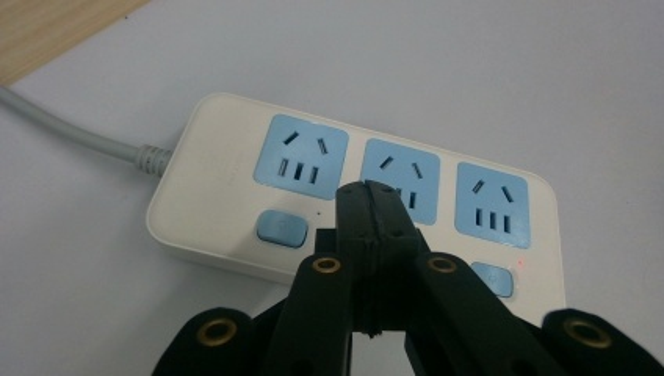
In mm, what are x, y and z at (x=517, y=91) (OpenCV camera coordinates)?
(120, -62, 218)

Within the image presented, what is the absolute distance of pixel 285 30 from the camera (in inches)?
8.21

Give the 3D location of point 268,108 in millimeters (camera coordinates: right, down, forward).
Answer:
(-28, -35, 149)

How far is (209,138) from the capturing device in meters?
0.139

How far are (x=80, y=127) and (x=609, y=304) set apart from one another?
10.86 inches

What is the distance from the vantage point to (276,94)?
18.9 centimetres

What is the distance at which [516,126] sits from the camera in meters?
0.206

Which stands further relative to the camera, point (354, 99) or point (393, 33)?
point (393, 33)

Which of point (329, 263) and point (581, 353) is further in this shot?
point (329, 263)

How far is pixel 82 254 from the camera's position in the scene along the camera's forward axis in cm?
14.1

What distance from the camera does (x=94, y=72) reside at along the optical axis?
0.580 feet

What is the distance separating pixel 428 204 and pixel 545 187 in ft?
0.198

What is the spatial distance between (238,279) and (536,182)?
0.463ft

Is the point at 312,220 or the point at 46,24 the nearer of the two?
the point at 312,220

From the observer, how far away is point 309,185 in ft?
0.449

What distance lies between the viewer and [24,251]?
13.8 centimetres

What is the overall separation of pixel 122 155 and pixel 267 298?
0.087m

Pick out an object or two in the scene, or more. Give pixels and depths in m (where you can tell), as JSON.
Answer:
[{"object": "small red light", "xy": [520, 262], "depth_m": 0.138}, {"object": "grey cord", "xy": [71, 133]}]
